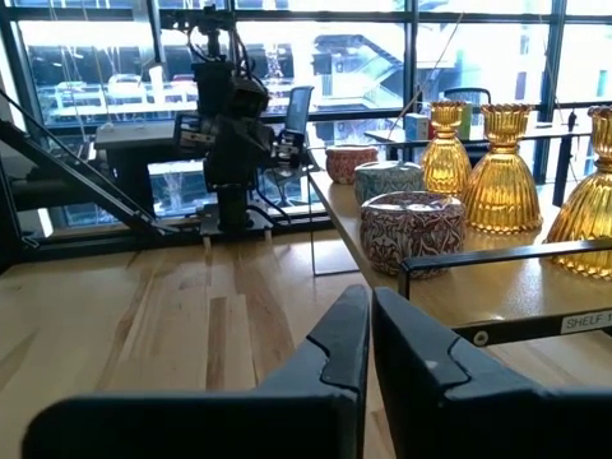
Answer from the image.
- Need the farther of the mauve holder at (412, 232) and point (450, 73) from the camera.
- point (450, 73)
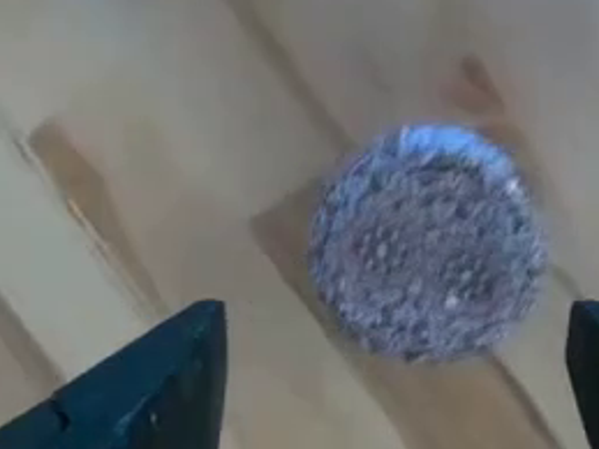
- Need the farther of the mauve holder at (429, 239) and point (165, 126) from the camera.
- point (165, 126)
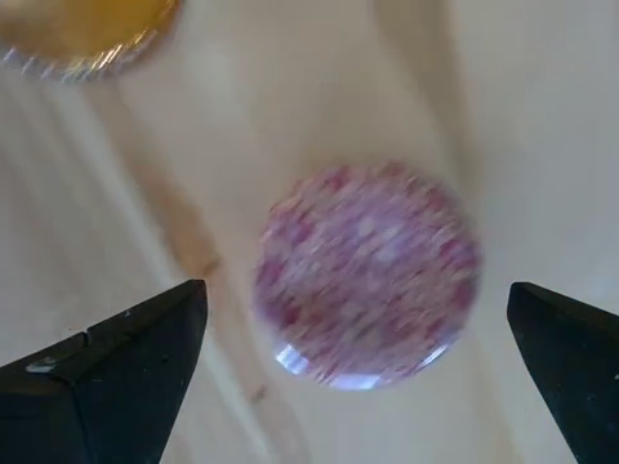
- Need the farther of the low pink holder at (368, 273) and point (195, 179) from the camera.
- point (195, 179)
